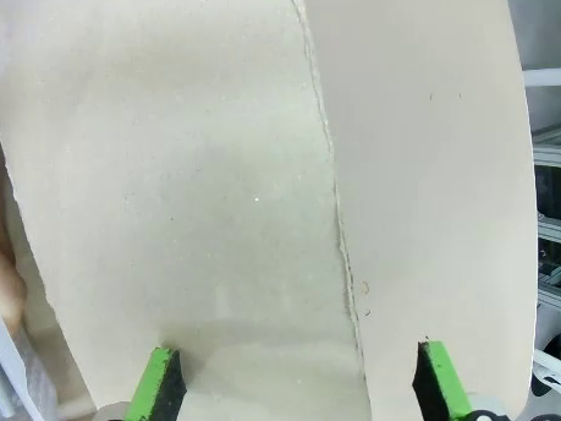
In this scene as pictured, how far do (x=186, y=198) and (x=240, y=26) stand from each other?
0.161 feet

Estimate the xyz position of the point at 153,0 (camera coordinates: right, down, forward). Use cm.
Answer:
(-3.5, -5.8, 10.9)

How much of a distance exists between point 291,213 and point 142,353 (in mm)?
75

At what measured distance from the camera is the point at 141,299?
0.444 ft

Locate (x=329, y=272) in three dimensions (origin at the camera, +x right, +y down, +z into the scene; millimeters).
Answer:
(13, 17, 118)

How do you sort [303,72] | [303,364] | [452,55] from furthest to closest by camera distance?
1. [452,55]
2. [303,364]
3. [303,72]

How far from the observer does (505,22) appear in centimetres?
35.6

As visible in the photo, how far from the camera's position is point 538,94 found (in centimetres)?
148.0

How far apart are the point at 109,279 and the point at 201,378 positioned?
4.5cm

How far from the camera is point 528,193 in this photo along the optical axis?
399 mm

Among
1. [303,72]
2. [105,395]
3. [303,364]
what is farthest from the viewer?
[105,395]

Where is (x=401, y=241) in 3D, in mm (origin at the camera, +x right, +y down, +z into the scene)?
(97, 24, 345)

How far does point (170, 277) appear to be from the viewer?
0.13 meters

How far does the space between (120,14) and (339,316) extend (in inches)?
4.17

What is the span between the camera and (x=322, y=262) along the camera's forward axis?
0.12m

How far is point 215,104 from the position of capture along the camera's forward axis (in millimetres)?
113

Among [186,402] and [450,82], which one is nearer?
[186,402]

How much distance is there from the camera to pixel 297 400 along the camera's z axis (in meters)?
0.13

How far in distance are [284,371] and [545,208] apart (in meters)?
1.82

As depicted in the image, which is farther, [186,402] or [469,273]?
[469,273]

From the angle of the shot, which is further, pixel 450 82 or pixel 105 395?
pixel 450 82

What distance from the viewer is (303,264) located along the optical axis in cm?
11.9

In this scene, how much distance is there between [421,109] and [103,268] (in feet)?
0.91
